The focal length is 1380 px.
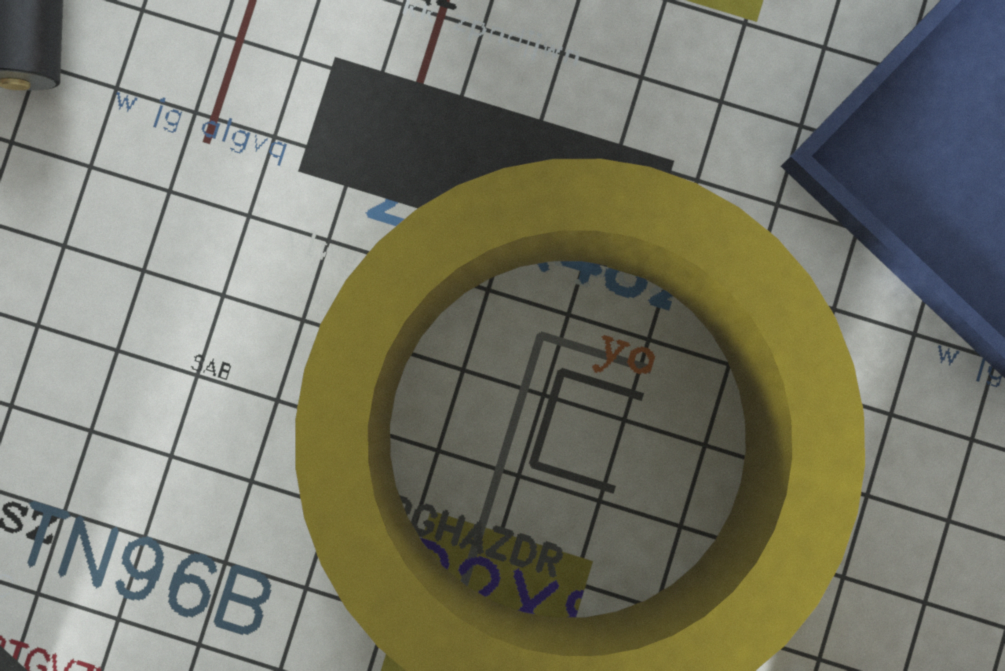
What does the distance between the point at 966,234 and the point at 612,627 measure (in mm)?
113

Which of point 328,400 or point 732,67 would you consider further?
point 732,67

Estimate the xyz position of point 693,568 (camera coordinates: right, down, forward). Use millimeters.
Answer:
(40, 49, 289)

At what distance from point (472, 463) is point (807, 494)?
3.06 inches

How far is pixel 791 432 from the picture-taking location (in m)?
0.246

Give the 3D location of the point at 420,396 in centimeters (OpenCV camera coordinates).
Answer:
(-1.8, 1.3, 29.4)

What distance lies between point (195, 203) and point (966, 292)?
0.166 metres

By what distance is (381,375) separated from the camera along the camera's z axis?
0.251 meters

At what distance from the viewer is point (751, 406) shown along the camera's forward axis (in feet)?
0.930

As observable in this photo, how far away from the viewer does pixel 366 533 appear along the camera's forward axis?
24.5 cm

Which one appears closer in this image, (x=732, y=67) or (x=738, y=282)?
(x=738, y=282)

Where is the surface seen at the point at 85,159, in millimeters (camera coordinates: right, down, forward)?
(-90, -38, 298)

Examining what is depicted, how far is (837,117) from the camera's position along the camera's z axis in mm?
287

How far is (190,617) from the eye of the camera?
0.957 feet

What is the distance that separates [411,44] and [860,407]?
12.5cm

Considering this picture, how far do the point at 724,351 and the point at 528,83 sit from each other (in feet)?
0.235

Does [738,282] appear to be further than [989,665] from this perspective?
No

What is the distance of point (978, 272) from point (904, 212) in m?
0.020

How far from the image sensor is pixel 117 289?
29.6 centimetres

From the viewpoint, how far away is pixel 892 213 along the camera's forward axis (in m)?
0.294

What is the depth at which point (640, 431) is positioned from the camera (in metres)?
0.294
